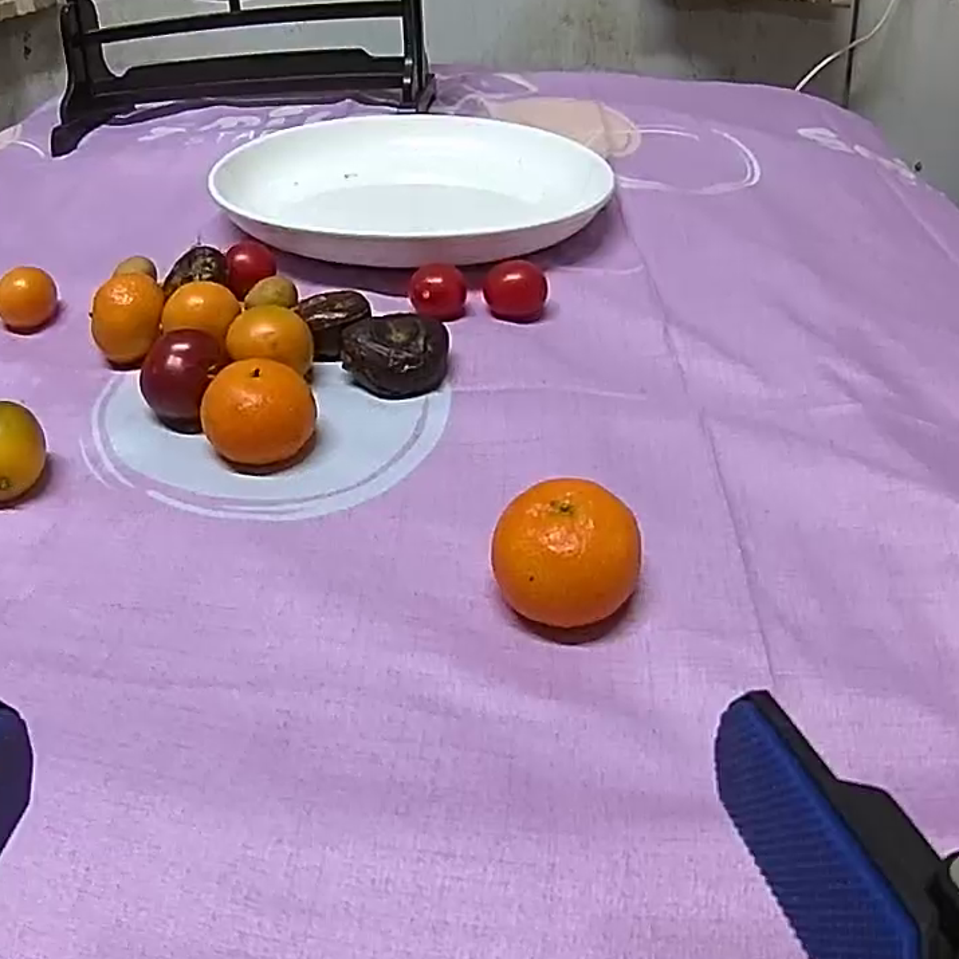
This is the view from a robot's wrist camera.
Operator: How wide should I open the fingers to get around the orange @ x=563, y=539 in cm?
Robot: roughly 4.4 cm
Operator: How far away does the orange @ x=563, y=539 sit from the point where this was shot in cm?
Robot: roughly 23.1 cm
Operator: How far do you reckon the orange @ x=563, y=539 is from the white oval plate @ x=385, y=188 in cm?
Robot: roughly 38.7 cm
